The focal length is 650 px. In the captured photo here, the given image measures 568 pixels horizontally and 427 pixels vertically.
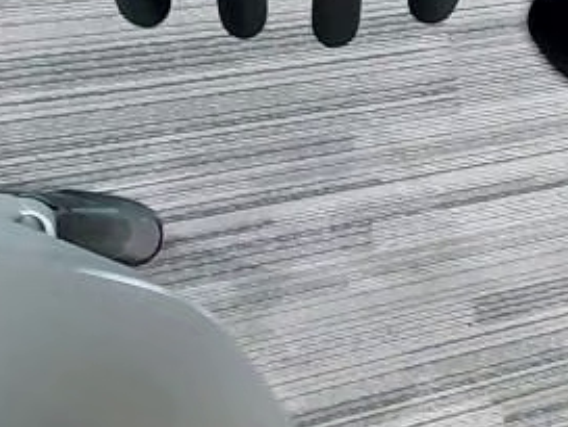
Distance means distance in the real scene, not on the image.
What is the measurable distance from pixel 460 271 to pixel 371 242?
9.6 centimetres

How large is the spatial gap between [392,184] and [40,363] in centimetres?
52.1

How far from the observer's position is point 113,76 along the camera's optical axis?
570 millimetres

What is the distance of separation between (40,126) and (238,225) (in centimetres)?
18.7

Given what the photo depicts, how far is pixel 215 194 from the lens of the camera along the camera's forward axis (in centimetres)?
59.1

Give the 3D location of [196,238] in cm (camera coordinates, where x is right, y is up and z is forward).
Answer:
(-7.8, -2.2, 59.3)

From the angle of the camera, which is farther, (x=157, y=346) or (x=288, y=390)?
(x=288, y=390)

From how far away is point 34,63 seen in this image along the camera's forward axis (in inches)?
21.95

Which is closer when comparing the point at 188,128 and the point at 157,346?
the point at 157,346

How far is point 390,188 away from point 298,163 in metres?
0.093

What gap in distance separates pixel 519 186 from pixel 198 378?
22.08 inches

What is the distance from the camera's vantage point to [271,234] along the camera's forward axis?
60.2 centimetres

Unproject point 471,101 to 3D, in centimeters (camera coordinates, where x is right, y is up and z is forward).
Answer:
(18.4, 11.1, 62.4)

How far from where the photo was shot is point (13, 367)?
11.8 centimetres

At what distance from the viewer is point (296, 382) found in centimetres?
61.8

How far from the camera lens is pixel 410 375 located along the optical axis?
2.078 feet

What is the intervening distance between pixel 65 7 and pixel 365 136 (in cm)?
28.5

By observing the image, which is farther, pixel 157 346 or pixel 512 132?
pixel 512 132

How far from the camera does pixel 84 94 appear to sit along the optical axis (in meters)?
0.567

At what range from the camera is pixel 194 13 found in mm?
578

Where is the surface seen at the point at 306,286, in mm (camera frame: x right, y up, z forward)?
(22, -67, 611)
